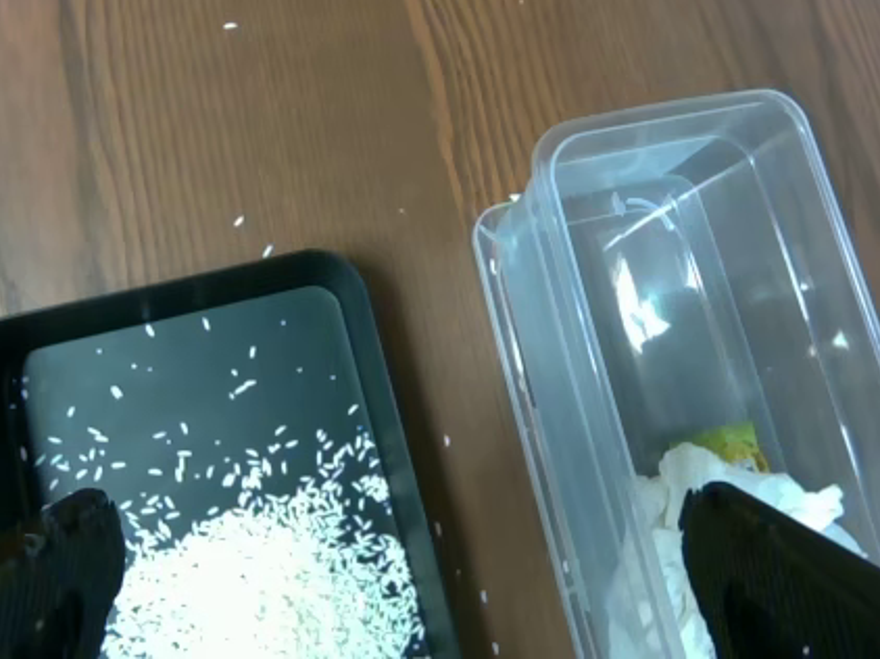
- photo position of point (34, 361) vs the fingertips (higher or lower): Higher.
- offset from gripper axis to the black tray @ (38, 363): Left 17.2 cm, then down 10.5 cm.
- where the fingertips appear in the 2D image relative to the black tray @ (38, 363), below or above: Below.
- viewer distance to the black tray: 32.5 cm.
